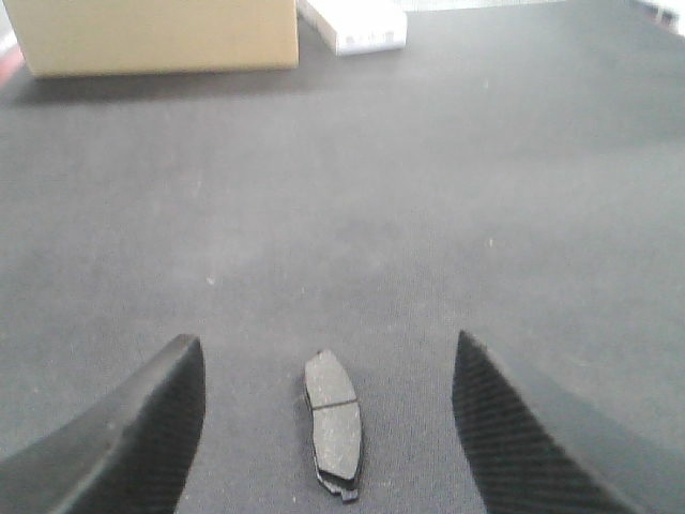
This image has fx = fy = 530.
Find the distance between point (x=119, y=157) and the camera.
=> Somewhere near 0.69m.
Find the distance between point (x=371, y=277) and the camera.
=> Somewhere near 0.50m.
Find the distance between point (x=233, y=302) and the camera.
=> Somewhere near 0.47m.
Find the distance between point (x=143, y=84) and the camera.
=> Somewhere near 0.88m.
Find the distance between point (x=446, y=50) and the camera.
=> Somewhere near 0.99m.
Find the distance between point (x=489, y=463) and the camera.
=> Somewhere near 0.10m.
